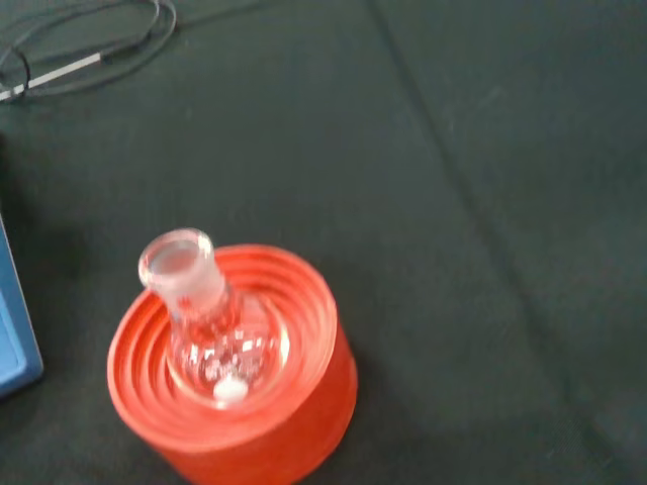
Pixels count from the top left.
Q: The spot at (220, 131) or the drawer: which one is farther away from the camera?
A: Not found
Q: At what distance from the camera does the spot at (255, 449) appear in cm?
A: 22.2
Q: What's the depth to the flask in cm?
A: 22.9
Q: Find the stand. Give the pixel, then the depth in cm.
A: (243, 404), 23.3 cm
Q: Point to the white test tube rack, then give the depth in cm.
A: No white test tube rack in this image
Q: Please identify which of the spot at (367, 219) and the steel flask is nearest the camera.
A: Not in view
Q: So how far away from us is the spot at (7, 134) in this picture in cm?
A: 46.5
